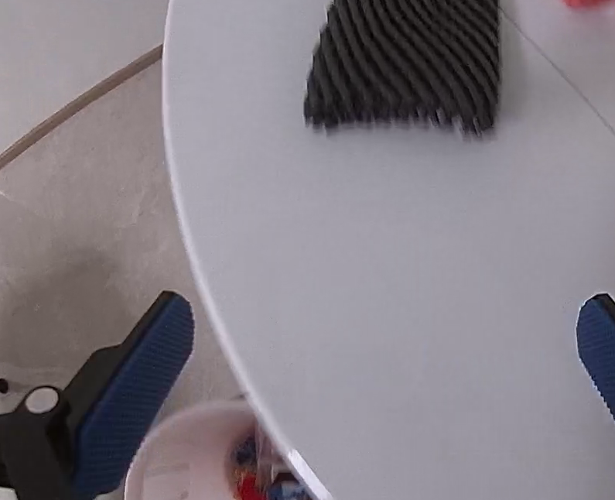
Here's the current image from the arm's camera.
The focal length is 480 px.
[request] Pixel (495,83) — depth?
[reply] 22.2 cm.
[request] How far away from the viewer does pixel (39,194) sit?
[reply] 113.3 cm.
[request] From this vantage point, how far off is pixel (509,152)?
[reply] 23.6 cm.
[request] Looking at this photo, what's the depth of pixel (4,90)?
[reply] 97.4 cm.
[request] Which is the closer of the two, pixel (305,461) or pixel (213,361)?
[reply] Pixel (305,461).
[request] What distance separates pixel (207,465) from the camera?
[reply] 59.4 cm.
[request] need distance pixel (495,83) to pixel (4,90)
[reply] 118.8 cm.
